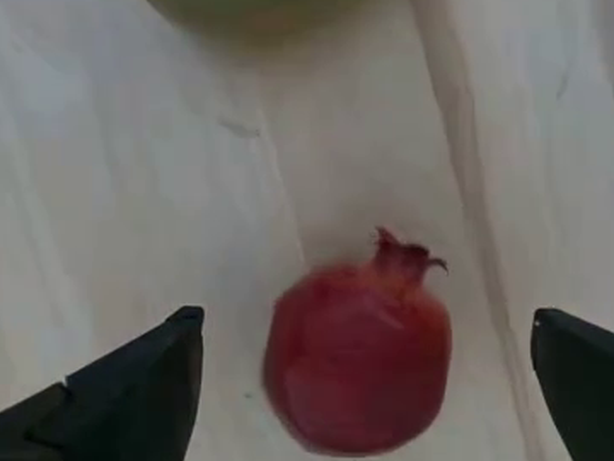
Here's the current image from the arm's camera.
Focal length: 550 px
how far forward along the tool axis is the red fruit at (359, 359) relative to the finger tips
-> 0.006 meters
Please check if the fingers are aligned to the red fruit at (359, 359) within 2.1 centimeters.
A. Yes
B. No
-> A. Yes
